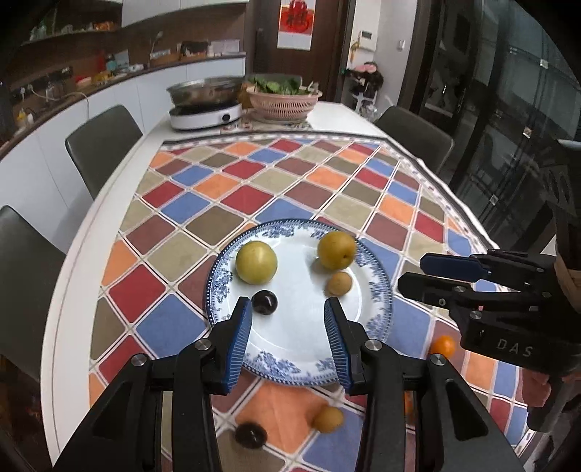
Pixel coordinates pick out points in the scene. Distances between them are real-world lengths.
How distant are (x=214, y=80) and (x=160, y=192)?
1.830 ft

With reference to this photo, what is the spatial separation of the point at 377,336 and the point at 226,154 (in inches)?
18.62

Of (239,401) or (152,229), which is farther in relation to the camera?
(152,229)

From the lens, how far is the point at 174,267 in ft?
0.875

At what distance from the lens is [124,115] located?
58.5cm

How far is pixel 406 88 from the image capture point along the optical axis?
1.284m

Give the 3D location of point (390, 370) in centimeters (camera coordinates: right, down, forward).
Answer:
(3.6, 4.3, 6.3)

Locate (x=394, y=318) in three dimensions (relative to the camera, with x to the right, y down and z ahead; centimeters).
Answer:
(13.0, 8.8, 24.1)

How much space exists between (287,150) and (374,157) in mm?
235

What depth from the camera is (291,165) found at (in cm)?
45.3

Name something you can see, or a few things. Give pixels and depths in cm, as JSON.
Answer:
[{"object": "small tan fruit", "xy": [340, 283], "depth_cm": 24.6}, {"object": "dark plum", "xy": [264, 302], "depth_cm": 22.1}, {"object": "checked cloth", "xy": [254, 182], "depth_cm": 40.2}, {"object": "steel pot", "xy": [205, 98], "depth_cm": 51.7}, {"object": "white table", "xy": [120, 189], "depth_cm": 37.5}, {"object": "blue-and-white plate", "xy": [378, 291], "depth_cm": 25.4}]

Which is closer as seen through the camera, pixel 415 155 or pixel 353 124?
pixel 415 155

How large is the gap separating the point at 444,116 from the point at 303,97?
1.993 meters

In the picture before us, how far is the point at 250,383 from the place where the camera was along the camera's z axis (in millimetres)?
186

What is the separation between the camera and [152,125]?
1402mm

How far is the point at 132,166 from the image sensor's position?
441 mm

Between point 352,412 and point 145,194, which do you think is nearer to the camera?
point 352,412

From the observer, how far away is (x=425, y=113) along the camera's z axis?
58.67 inches
